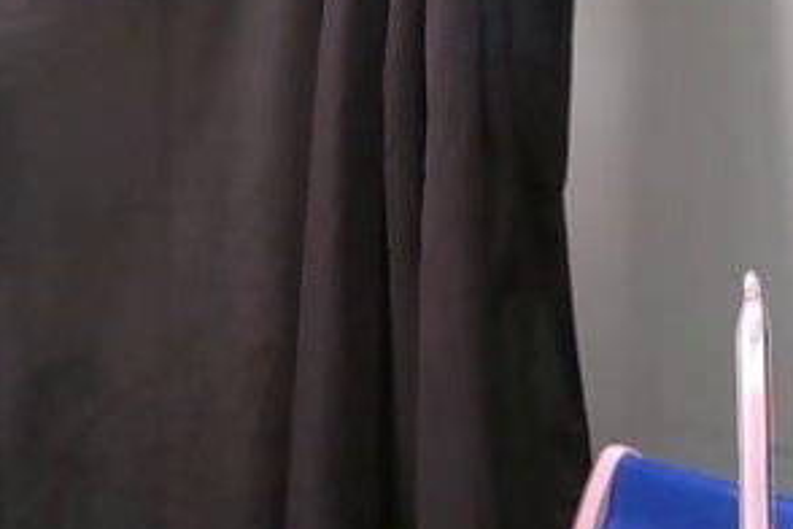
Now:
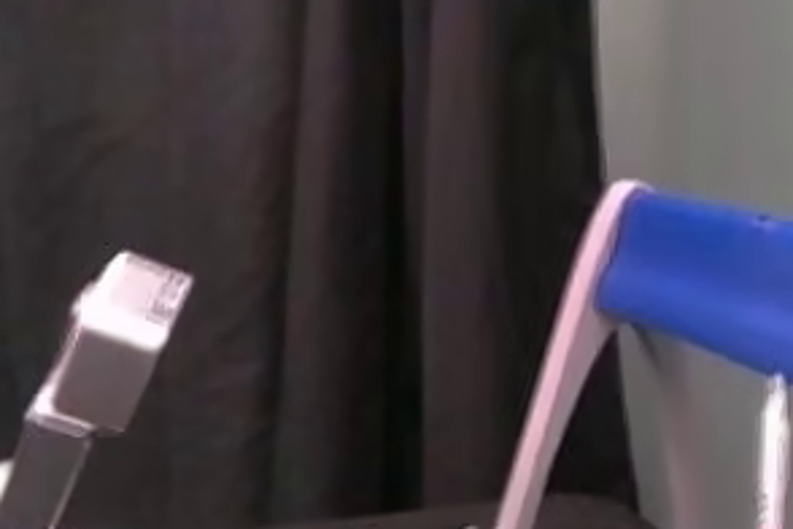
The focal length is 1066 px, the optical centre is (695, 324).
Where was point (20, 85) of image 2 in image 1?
[26, 353]
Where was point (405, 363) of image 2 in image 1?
out of view
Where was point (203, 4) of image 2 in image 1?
[202, 268]
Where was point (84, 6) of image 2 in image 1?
[90, 277]
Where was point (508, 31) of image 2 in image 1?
[490, 283]
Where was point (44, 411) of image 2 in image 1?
out of view
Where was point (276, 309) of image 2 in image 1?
out of view
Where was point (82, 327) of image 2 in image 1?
out of view
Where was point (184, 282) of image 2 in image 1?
out of view
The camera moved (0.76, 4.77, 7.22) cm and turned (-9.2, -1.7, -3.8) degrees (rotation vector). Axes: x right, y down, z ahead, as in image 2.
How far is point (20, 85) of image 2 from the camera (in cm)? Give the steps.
Same point in image 1: (26, 353)
Lens distortion: too large to triangulate
Estimated depth ≈ 111.0 cm
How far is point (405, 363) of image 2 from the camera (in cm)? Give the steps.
Same point in image 1: out of view, so can't triangulate
Estimated depth ≈ 109.9 cm
